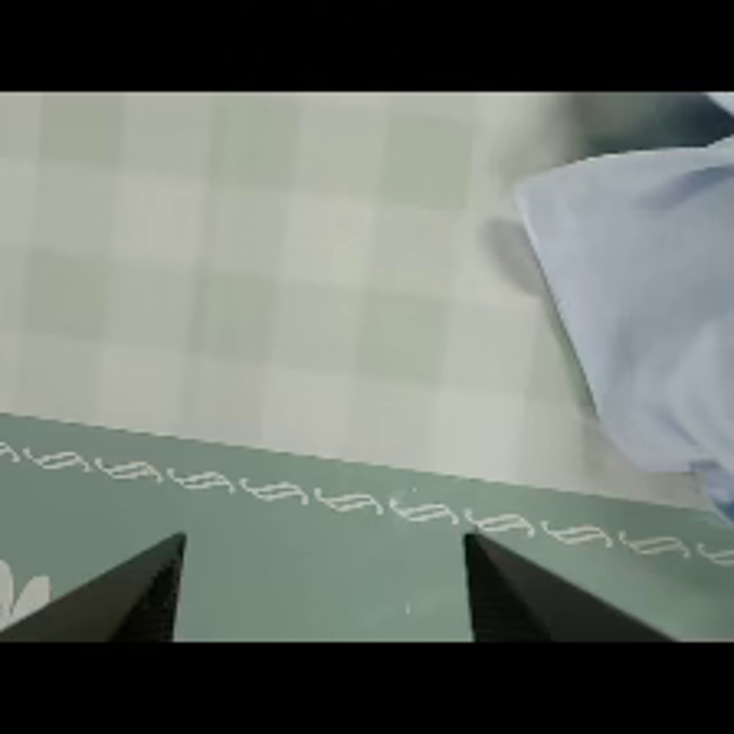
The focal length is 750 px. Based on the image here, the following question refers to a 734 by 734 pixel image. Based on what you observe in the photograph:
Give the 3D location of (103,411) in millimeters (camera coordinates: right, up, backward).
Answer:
(-104, -2, -364)

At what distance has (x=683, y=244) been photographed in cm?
33.3

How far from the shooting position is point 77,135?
35.2cm

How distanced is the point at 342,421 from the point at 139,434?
0.099 m

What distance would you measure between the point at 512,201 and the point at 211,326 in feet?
0.494

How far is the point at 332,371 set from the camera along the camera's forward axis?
1.164ft

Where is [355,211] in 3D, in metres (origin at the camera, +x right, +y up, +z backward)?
(0.017, 0.091, -0.347)

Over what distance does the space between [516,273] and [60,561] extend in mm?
260

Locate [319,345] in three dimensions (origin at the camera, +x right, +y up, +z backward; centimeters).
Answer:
(0.0, 2.9, -35.4)

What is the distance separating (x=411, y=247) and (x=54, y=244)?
169 millimetres

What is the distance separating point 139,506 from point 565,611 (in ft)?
0.857

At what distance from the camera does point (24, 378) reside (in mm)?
365

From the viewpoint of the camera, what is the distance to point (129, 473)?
36.6 cm

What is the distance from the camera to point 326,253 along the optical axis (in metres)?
0.349

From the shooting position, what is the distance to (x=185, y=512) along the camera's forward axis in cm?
36.7

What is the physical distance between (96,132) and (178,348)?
0.107 meters

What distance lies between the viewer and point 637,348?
0.340m

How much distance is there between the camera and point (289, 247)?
0.350 metres
